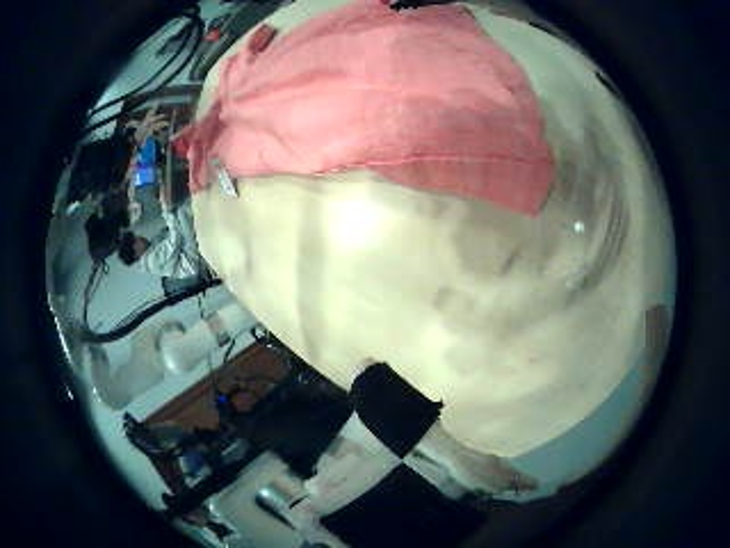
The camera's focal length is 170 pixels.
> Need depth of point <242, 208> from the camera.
26.3 centimetres.
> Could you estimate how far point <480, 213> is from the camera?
10.6 centimetres.
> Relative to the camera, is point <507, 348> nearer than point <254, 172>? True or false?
True.
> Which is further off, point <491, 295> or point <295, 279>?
Point <295, 279>.
